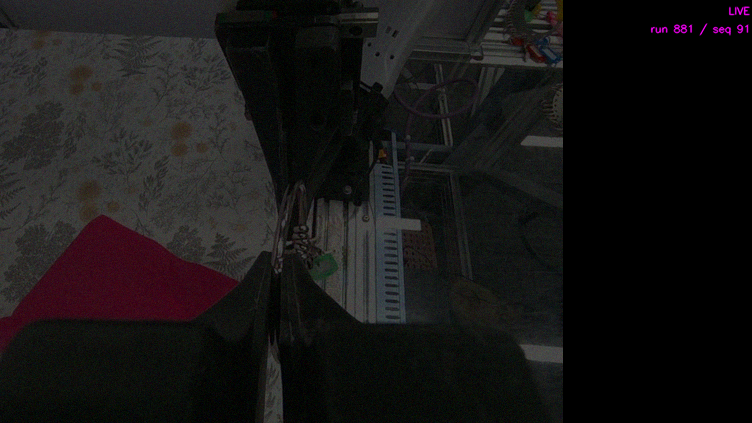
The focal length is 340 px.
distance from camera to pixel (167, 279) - 0.469 meters
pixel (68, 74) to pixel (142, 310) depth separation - 0.215 meters
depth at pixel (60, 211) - 0.538 meters
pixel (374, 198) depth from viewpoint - 0.543 meters
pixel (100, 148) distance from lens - 0.590 meters
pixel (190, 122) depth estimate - 0.613 meters
